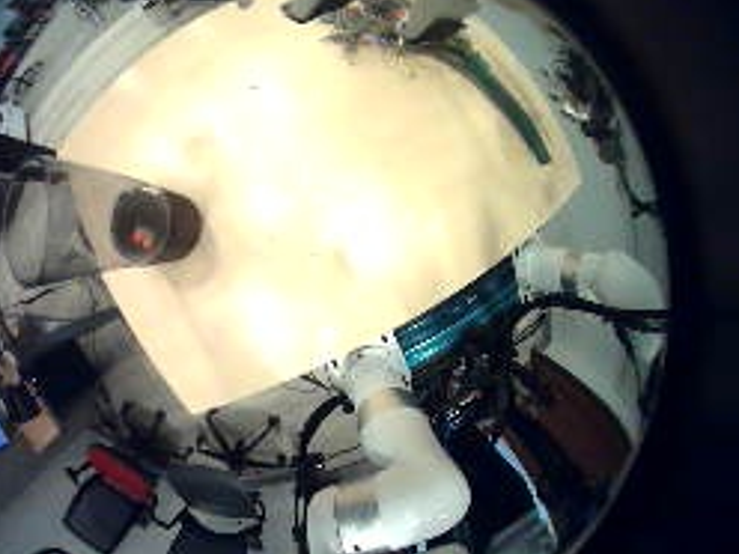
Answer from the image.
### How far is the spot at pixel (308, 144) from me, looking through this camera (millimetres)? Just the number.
315

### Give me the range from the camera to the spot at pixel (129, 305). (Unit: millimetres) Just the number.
249

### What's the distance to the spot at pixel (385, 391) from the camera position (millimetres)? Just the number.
325

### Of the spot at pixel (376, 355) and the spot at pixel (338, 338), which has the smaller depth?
spot at pixel (338, 338)

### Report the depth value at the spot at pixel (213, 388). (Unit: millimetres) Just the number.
320

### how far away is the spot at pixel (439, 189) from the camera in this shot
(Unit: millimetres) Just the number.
383

